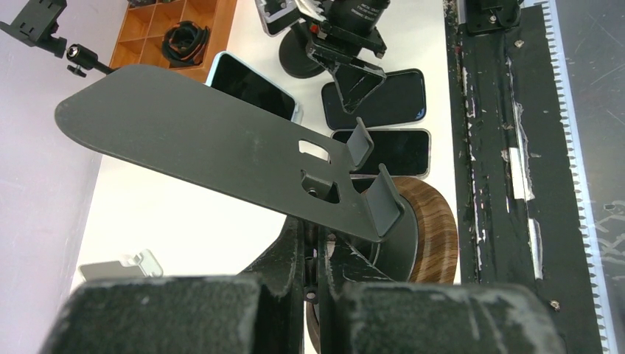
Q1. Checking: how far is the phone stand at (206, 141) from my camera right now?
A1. Looks like 100 millimetres.

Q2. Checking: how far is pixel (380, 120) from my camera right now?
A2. Looks like 487 millimetres.

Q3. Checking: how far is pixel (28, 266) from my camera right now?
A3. Looks like 563 millimetres.

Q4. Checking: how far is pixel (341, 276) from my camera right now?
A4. Looks like 77 millimetres.

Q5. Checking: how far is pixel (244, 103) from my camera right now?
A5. Looks like 134 millimetres.

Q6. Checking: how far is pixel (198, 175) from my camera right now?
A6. Looks like 86 millimetres.

